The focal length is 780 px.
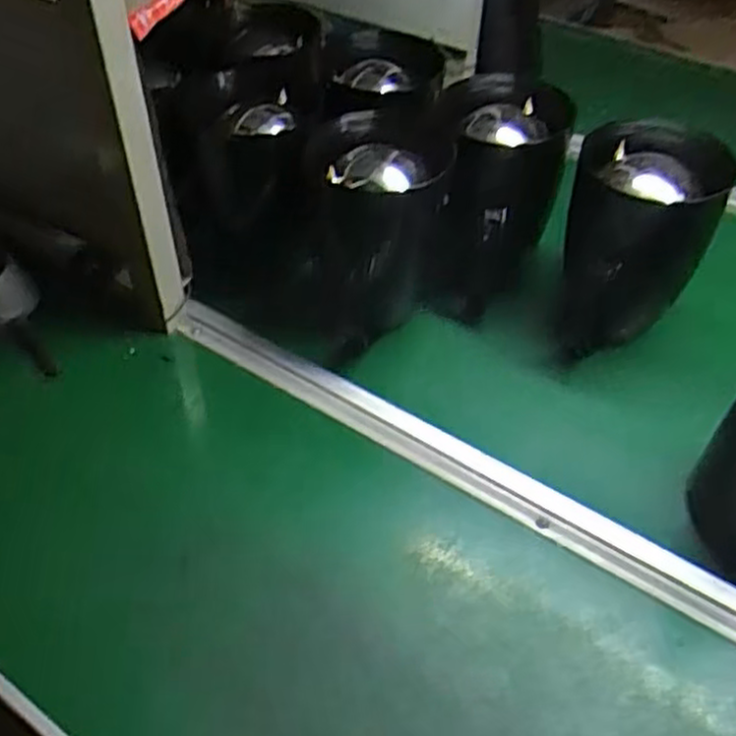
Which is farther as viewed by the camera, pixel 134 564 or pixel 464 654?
pixel 134 564

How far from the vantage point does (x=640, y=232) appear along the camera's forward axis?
2.156 ft

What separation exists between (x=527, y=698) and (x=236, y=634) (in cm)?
21.4

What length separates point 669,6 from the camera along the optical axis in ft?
7.65

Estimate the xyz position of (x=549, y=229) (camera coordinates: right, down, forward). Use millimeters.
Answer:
(187, -142, 806)

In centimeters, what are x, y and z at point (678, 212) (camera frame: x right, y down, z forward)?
(25.3, -12.7, 64.1)

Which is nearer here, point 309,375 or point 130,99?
point 130,99

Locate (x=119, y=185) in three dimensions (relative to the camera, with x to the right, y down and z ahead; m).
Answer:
(-0.273, -0.200, 0.852)

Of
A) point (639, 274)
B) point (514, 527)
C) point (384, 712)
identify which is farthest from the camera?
point (639, 274)

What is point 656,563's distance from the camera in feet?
1.95

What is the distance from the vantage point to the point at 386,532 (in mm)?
614

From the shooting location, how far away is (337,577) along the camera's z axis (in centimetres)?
59.3

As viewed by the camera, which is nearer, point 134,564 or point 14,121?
point 134,564

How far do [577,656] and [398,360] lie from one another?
12.46 inches

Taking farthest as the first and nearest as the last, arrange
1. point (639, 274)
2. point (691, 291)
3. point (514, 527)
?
point (691, 291) → point (639, 274) → point (514, 527)

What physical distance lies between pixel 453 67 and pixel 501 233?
16.57 inches

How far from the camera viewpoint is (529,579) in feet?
1.97

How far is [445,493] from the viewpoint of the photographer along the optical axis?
64.9 cm

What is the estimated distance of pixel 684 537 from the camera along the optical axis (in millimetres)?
660

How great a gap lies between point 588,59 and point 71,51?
741 mm

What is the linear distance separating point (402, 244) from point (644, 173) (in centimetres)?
21.8

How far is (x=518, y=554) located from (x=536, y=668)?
0.297ft

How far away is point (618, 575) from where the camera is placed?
601mm
